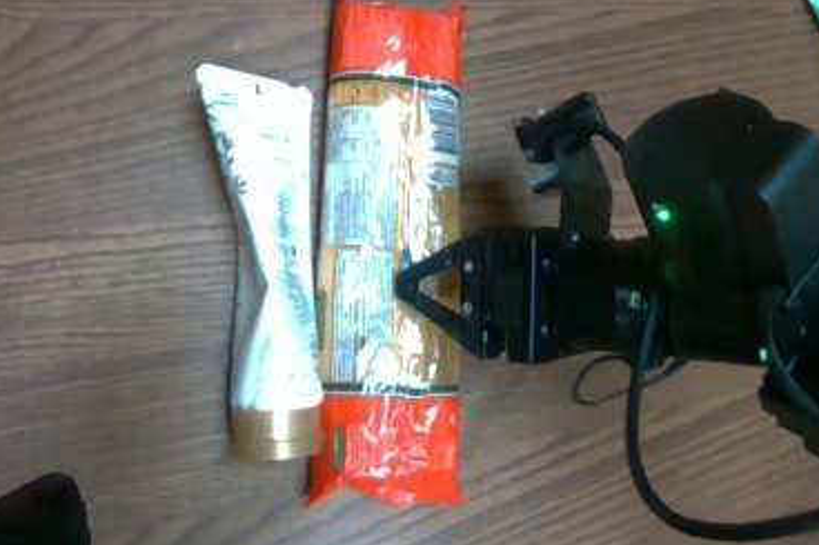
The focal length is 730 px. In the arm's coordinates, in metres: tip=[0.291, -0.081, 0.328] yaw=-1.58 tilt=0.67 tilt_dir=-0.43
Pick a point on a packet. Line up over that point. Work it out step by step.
Packet: pixel (390, 359)
Where the gripper would land: (272, 405)
Error right in the picture ≈ 0.064 m
Error up in the picture ≈ 0.025 m
Picture right, in the arm's axes = (cos(yaw), sin(yaw)) = (cos(-1.58), sin(-1.58)) = (-0.009, -1.000)
Picture up, in the arm's axes = (-sin(yaw), cos(yaw)) = (1.000, -0.009)
Move = error right · picture right + error up · picture up = 0.064 · (-0.009, -1.000) + 0.025 · (1.000, -0.009) = (0.024, -0.064) m
Goal = tip + move = (0.291, -0.081) + (0.024, -0.064) = (0.315, -0.145) m
Length of the move = √(0.024² + (-0.064)²) = 0.068 m
Already lined up (within 0.02 m)? 0.068 ≥ 0.02, so no
